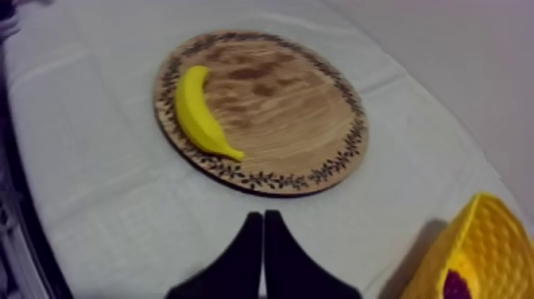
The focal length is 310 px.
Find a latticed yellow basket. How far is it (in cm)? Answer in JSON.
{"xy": [481, 248], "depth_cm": 35.5}
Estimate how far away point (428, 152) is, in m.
0.477
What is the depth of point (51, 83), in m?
0.324
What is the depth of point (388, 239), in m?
0.356
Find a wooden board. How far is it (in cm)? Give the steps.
Position in the image: (284, 102)
Endpoints: (159, 75), (364, 152)
Span in the image = sqrt((364 - 159)^2 + (152 - 75)^2) = 219 px
Real span: about 29.4 cm
Distance = focal length * real span / span in the image = 310 * 29.4 / 219 = 41.6 cm
